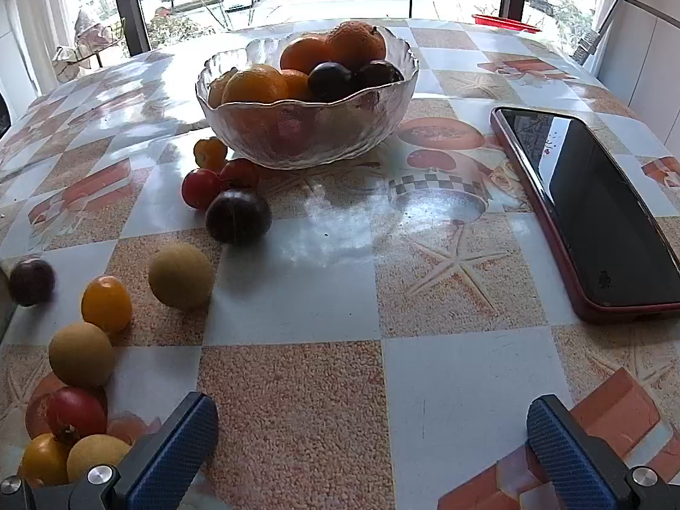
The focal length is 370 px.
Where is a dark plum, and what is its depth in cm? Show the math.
Pixel: (238, 216)
Opposite edges: (231, 245), (246, 189)
Span in the image = √((246 − 231)² + (245 − 189)²) = 58 px
Physical span ≈ 2.4 cm
Distance from the camera = focal length × physical span / span in the image = 370 × 2.4 / 58 = 15.3 cm
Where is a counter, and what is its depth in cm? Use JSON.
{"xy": [301, 420], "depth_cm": 11.3}
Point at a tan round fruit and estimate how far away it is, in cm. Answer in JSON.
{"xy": [181, 276], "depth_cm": 12.1}
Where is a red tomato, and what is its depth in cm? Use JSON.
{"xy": [76, 412], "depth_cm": 9.3}
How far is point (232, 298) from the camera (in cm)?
14.0
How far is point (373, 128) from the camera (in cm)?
17.0
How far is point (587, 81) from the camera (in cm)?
28.8
